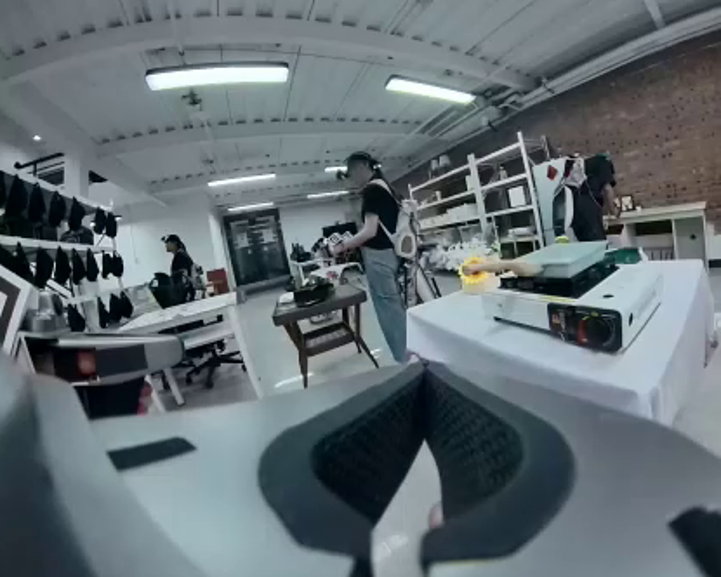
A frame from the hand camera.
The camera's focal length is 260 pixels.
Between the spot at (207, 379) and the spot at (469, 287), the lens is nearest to the spot at (469, 287).
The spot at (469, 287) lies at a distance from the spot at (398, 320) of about 1.079 m.
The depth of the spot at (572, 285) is 0.392 m.
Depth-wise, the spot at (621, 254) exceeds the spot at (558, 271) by 0.175 m.
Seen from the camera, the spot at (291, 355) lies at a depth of 3.117 m.
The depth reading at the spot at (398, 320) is 1.907 m.
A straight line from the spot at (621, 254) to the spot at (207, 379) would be 3.293 m long.
